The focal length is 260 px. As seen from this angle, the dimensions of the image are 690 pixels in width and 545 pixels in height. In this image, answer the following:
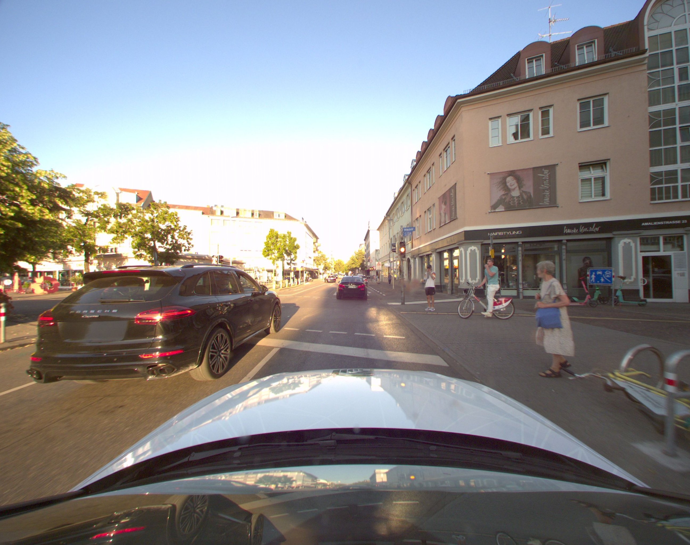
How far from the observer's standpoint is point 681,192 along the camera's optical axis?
11.4 metres

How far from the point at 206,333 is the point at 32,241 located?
1235cm

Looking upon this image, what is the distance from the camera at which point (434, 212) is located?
790 inches

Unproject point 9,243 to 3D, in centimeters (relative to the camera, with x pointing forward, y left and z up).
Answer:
(936, 1235, 97)

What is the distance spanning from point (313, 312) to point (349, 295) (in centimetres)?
608

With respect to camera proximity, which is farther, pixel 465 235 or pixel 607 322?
pixel 465 235

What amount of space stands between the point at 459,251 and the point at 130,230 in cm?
2498

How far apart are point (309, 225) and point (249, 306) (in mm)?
76181

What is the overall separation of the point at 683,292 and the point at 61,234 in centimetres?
2610

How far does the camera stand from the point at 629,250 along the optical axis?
468 inches

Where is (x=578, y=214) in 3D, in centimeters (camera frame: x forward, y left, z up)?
(1266, -1122, 275)

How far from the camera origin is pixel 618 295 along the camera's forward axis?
35.1 ft

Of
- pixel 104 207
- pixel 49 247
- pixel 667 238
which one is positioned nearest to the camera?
pixel 49 247

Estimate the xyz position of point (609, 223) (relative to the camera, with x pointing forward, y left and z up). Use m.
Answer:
(12.14, -12.21, 2.21)

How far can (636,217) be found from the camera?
1181 centimetres

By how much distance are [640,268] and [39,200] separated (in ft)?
83.8

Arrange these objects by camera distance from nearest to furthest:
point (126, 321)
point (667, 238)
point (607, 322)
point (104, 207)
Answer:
1. point (126, 321)
2. point (607, 322)
3. point (667, 238)
4. point (104, 207)

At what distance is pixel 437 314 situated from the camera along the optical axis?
30.3 feet

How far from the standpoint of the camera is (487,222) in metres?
14.1

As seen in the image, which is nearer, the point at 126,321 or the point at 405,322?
the point at 126,321

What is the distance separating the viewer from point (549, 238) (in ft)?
42.8

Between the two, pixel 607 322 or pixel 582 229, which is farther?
pixel 582 229

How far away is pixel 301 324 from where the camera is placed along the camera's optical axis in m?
7.70
